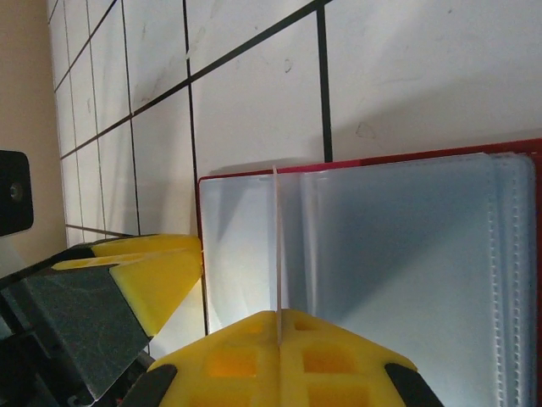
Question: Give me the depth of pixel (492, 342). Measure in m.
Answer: ~0.081 metres.

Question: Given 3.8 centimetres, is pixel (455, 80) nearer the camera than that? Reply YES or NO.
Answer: NO.

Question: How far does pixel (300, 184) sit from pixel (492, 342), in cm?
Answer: ~7.4 centimetres.

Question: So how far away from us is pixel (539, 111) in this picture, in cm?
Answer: ~7.7 centimetres.

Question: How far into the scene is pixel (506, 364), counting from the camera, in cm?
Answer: ~7.9 centimetres.

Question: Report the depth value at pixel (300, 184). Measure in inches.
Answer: ~4.9 inches.

